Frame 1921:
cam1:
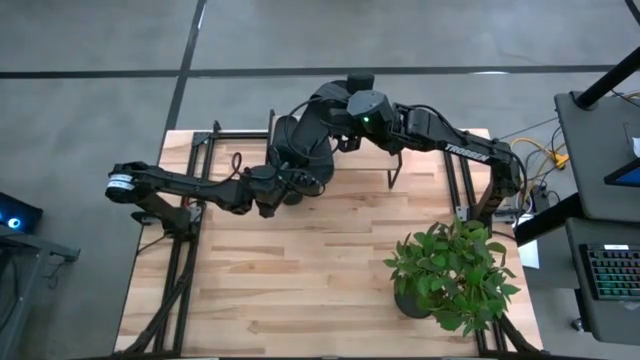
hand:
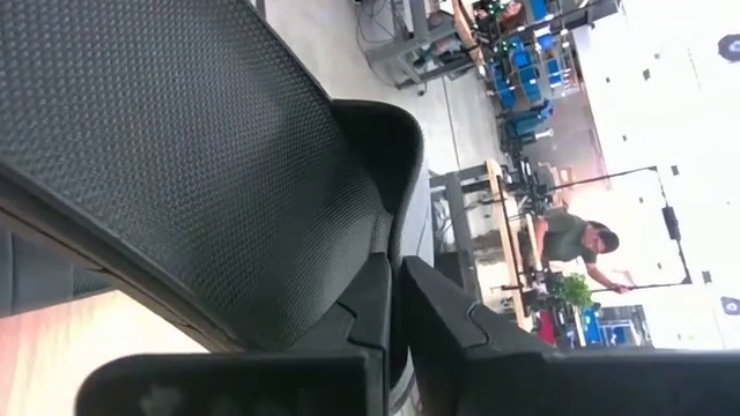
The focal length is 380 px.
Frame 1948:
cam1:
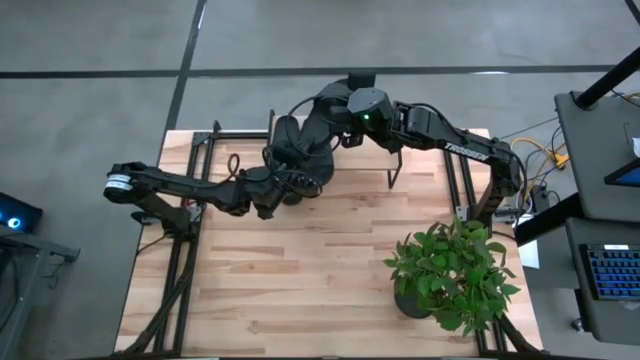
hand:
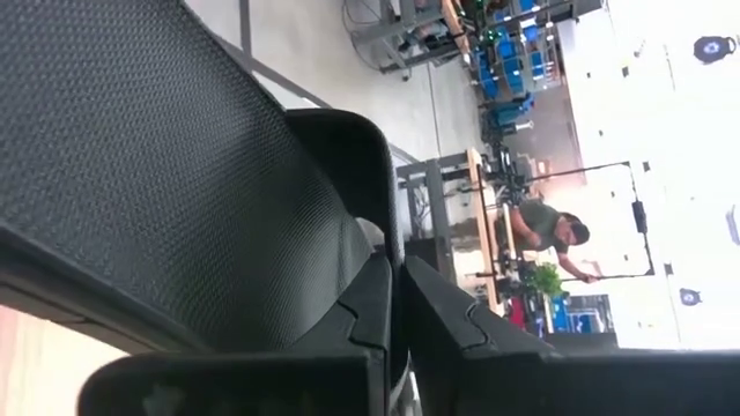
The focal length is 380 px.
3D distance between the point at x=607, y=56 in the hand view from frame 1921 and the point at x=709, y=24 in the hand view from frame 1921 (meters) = 0.86
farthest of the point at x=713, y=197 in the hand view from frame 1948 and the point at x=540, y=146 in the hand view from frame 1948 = point at x=540, y=146 in the hand view from frame 1948
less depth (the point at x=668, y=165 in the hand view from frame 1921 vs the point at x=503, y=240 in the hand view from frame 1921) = point at x=503, y=240 in the hand view from frame 1921
